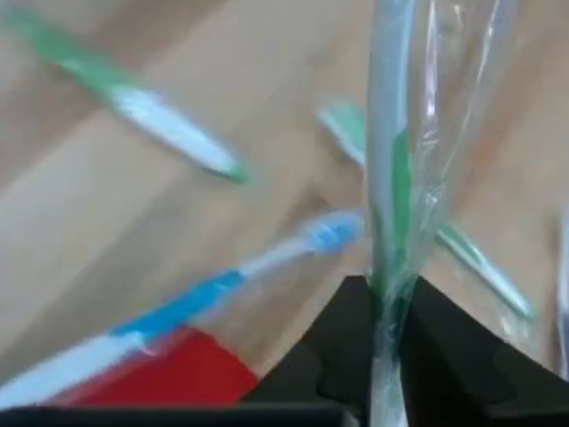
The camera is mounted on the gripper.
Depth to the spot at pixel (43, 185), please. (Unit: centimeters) About 21.7 centimeters
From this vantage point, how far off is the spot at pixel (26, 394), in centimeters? About 20.4 centimeters
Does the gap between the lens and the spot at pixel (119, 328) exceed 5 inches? Yes
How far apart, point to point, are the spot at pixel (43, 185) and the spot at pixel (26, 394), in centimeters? About 8.0 centimeters
